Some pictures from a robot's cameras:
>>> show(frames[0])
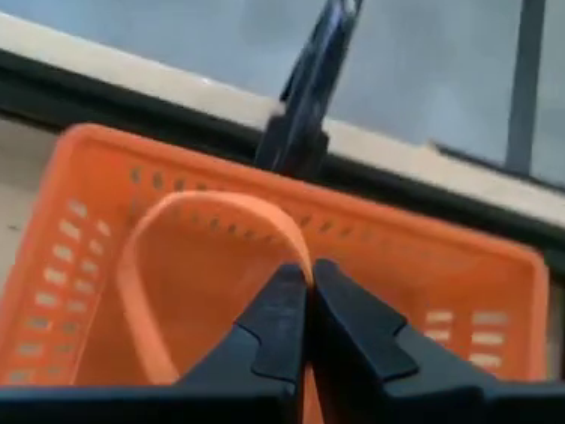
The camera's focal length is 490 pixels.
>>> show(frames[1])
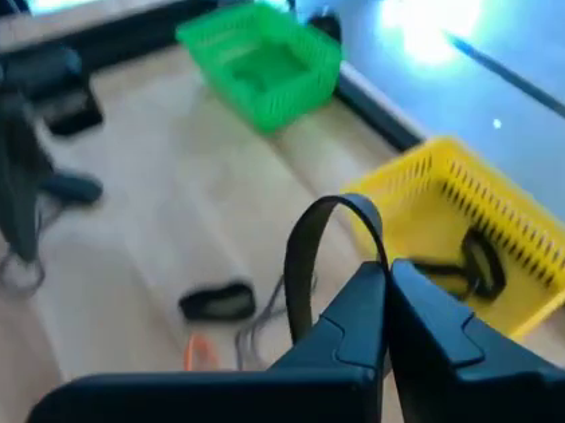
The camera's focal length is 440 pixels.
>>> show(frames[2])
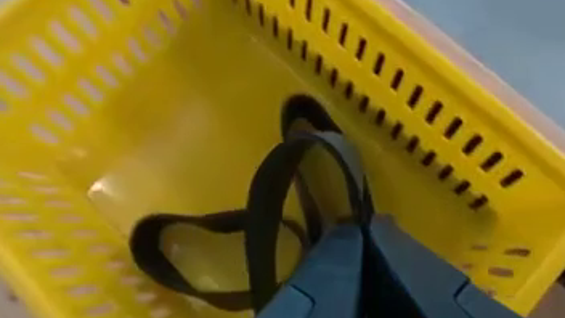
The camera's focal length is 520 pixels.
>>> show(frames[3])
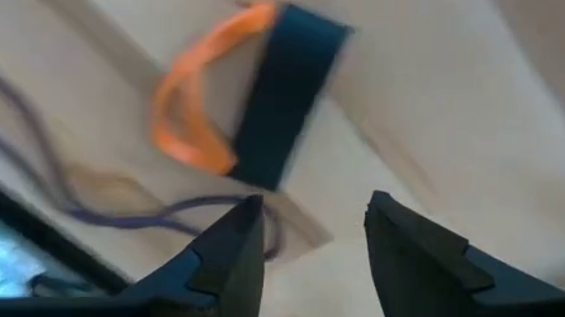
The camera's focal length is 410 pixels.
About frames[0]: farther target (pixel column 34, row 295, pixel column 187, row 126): Pixel column 187, row 126.
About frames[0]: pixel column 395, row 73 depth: 947mm.
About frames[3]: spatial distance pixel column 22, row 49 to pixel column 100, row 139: 38mm.
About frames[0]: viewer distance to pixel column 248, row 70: 860mm.
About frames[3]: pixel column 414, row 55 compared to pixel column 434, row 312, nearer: Pixel column 434, row 312.
